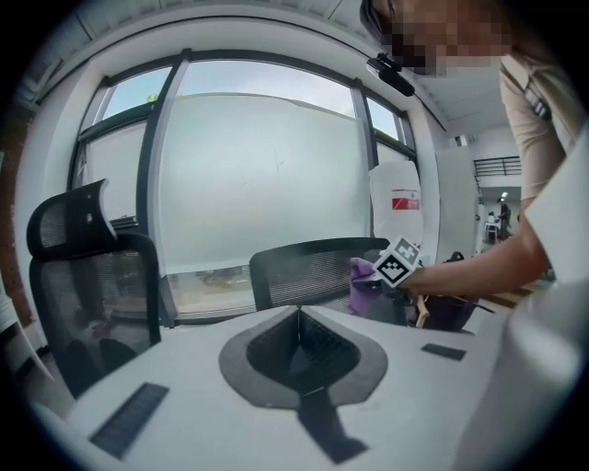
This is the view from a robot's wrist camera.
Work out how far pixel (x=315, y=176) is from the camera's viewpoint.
100.2 cm
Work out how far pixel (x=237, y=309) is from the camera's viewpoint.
88.5 cm
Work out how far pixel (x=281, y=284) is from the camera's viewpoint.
35.0 cm
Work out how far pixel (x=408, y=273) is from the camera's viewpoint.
22.6 cm
